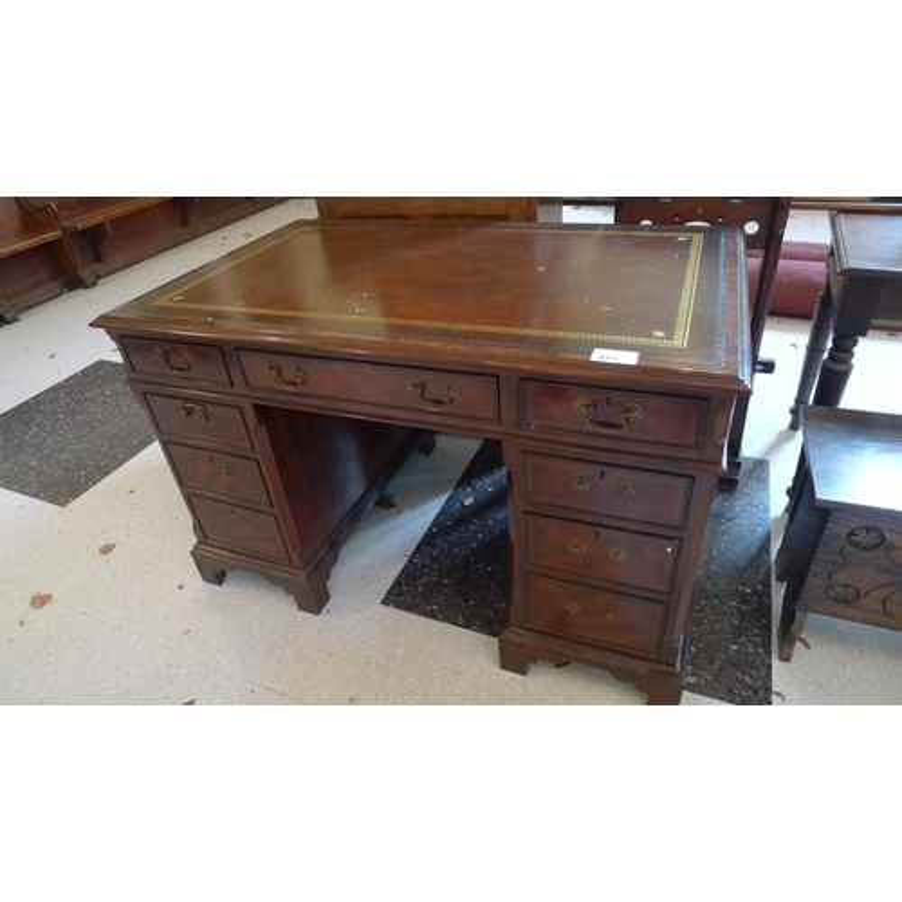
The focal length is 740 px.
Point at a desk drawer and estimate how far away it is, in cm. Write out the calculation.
Position in the image: (374, 385)
Endpoints: (242, 367), (497, 401)
Apparent size = √((497 - 242)² + (401 - 367)²) = 257 px
True size ≈ 45.4 cm
Depth = focal length × true size / apparent size = 740 × 45.4 / 257 = 130.7 cm
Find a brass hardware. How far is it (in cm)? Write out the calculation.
Position in the image: (607, 430)
Endpoints: (574, 408), (639, 419)
Apparent size = √((639 - 574)² + (419 - 408)²) = 66 px
True size ≈ 10.5 cm
Depth = focal length × true size / apparent size = 740 × 10.5 / 66 = 117.7 cm
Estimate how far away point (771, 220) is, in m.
1.68
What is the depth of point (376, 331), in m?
1.29
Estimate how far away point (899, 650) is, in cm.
157.1
